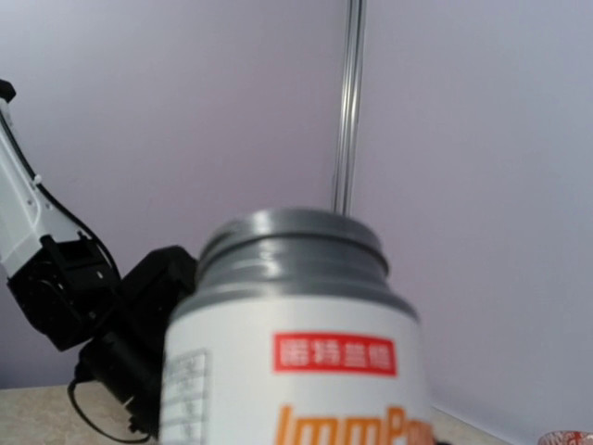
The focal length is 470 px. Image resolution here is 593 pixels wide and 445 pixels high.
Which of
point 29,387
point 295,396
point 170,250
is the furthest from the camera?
point 29,387

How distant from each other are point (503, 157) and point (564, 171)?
0.108m

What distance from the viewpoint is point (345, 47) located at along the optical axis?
1.006 metres

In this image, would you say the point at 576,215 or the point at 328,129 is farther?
the point at 328,129

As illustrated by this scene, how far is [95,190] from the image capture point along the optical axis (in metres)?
0.755

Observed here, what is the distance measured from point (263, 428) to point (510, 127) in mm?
741

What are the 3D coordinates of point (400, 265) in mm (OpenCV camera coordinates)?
(208, 81, 887)

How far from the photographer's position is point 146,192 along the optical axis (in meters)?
0.803

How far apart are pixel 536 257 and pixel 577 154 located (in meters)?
0.160

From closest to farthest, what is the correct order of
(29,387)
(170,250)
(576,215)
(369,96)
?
(170,250) → (576,215) → (29,387) → (369,96)

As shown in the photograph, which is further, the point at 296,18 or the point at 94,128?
the point at 296,18

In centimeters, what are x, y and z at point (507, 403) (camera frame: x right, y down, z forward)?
(33.5, 28.1, 66.9)

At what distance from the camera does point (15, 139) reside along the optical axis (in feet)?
1.259

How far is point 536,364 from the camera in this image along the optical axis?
0.634 m

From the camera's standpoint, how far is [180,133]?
825 mm

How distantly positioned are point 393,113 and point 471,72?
194 millimetres

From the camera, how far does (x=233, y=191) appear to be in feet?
2.936

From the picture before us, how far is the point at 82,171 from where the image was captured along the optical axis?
2.427 feet

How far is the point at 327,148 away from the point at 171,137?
0.348 m

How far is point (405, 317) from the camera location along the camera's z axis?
0.079m

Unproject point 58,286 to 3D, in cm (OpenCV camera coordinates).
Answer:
(-17.9, 4.9, 33.9)

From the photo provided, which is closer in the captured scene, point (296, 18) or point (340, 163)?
point (296, 18)

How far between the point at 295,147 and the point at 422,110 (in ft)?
0.879
